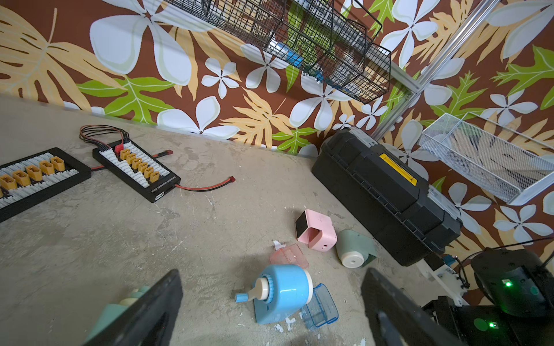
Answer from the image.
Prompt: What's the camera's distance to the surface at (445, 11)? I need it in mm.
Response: That's 601 millimetres.

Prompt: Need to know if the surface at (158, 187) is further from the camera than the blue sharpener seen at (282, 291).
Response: yes

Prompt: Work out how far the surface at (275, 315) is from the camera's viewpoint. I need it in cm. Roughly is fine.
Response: The depth is 28 centimetres.

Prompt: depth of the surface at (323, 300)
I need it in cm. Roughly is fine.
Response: It's about 37 centimetres away.

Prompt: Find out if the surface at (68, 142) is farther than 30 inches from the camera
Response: no

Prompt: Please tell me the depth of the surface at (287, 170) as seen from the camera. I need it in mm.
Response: 642 millimetres, roughly.

